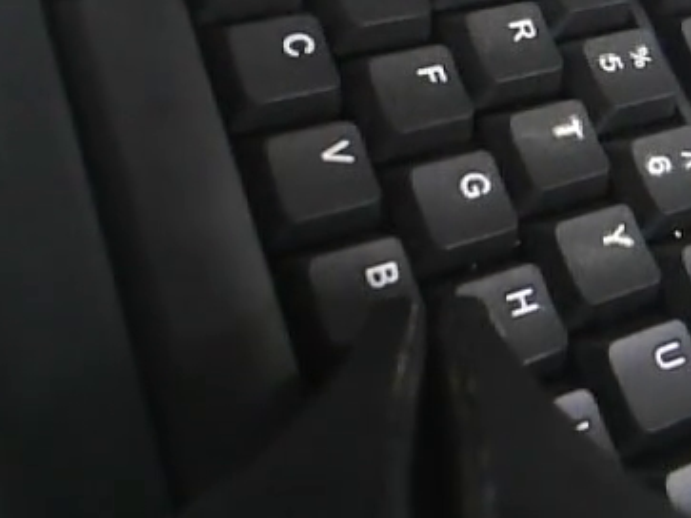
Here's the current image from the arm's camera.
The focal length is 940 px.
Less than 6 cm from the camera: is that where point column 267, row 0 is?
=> No.
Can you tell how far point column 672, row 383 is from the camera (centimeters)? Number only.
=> 13.6
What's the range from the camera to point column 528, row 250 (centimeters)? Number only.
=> 14.2
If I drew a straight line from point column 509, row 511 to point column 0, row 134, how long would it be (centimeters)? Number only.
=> 9.2
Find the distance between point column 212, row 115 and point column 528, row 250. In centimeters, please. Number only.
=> 5.1
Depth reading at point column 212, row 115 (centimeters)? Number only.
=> 13.5
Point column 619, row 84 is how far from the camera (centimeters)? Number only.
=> 15.2
